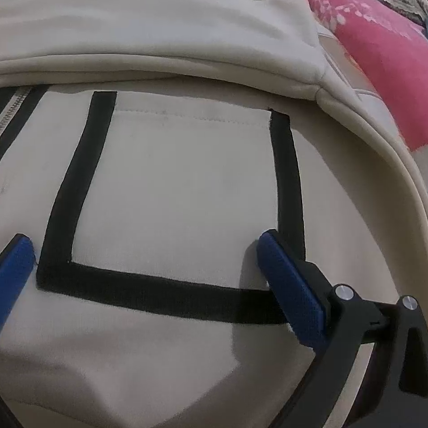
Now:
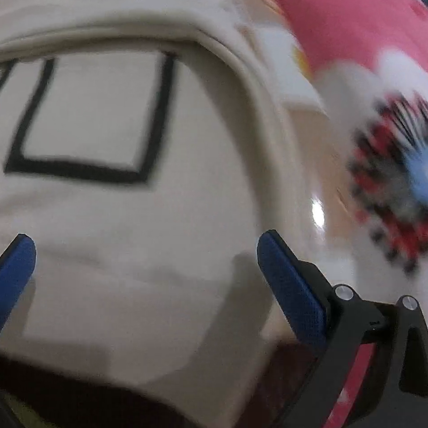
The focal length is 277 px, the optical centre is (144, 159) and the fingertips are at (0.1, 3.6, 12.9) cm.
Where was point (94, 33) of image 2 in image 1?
[172, 65]
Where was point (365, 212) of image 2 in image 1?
out of view
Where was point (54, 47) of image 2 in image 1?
[104, 76]
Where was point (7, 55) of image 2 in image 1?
[33, 76]
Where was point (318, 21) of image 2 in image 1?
[404, 91]
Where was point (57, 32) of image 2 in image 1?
[111, 55]
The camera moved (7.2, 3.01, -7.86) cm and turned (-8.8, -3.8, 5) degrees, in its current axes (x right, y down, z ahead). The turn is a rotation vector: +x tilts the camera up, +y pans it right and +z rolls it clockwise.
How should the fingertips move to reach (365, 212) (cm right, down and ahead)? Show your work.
Same point in image 1: out of view, so can't triangulate
Depth by eye ≈ 14.6 cm
Right of the camera ≈ 15.6 cm
Down from the camera ≈ 3.8 cm
Offset = (right, down, depth) − fingertips = (15.6, 3.8, 14.6) − (0.1, 3.6, 12.9) = (15.5, 0.2, 1.7) cm
Is that point where the fingertips would close? no
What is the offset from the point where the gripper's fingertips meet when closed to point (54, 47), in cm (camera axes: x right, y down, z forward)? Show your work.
Same point in image 1: (104, 76)
Lens distortion: too large to triangulate
Depth by eye ≈ 24.6 cm
Right of the camera ≈ -8.9 cm
Down from the camera ≈ -11.0 cm
Offset = (right, down, depth) − fingertips = (-8.9, -11.0, 24.6) − (0.1, 3.6, 12.9) = (-9.0, -14.6, 11.7) cm
Is that point where the fingertips would close? no
